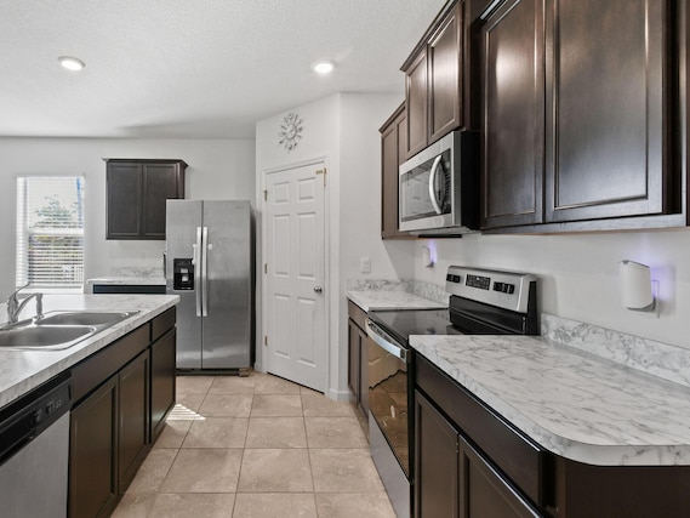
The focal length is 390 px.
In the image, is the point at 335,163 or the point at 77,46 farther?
the point at 335,163

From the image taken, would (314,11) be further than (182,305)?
No

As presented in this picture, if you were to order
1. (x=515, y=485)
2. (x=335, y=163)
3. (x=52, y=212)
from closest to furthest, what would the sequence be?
(x=515, y=485) → (x=335, y=163) → (x=52, y=212)

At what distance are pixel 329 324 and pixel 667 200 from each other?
277cm

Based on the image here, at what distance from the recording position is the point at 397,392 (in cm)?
185

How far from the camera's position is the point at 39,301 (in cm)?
198

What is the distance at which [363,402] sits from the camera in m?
2.73

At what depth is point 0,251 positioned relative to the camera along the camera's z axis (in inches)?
182

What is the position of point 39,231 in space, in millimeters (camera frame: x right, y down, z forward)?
(-3737, -341, 4669)

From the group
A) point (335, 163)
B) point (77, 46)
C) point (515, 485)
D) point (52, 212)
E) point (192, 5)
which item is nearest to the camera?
point (515, 485)

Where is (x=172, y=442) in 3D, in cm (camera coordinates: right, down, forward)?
(-113, 120, 255)

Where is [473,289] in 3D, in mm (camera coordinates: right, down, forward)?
(661, 156, 2059)

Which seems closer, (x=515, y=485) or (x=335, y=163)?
(x=515, y=485)

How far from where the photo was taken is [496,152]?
1559 millimetres

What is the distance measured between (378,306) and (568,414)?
1647 mm

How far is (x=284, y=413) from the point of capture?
3046 millimetres

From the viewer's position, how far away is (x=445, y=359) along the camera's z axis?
134 centimetres

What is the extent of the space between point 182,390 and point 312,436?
1521mm

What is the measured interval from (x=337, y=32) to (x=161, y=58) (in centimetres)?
129

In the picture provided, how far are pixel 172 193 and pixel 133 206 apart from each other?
0.46 m

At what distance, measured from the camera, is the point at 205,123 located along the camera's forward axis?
4213 mm

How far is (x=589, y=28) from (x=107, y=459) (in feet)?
7.69

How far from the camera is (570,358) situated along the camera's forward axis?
4.53ft
